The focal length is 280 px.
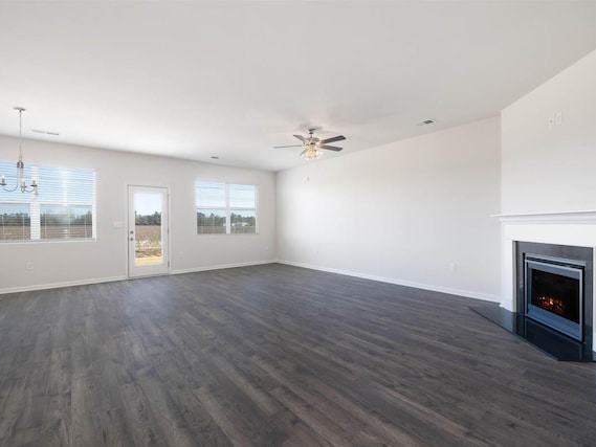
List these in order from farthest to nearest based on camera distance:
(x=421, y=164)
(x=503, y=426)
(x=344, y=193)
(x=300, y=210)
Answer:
(x=300, y=210), (x=344, y=193), (x=421, y=164), (x=503, y=426)

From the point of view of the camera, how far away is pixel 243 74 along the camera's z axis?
2.99 meters

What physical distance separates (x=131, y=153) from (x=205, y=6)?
512 centimetres

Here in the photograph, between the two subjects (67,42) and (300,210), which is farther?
(300,210)

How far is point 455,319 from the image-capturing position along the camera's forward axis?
11.5 feet

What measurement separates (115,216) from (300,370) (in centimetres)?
555

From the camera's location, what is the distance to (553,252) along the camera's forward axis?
123 inches

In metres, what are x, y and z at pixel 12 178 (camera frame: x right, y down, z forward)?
(-5.16, -0.81, 5.14)

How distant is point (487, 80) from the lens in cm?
310

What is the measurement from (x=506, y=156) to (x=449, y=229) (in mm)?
1382

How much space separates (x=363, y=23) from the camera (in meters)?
2.23

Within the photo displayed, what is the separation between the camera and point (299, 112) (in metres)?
3.97

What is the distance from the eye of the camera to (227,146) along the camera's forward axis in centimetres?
569

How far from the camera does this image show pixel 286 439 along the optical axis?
5.27 feet

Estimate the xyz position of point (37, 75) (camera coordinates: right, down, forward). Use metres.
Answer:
(-2.75, -1.56, 3.00)

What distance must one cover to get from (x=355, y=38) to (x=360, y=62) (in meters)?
0.37

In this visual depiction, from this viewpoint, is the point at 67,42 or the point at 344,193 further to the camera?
the point at 344,193

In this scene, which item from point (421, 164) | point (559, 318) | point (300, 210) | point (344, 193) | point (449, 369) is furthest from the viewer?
point (300, 210)

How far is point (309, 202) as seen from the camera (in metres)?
7.51

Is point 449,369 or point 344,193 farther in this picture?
point 344,193

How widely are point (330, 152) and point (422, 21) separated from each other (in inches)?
163

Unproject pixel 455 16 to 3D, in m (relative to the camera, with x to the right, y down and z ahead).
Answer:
(1.22, -1.60, 2.15)

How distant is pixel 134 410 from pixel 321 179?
6011mm
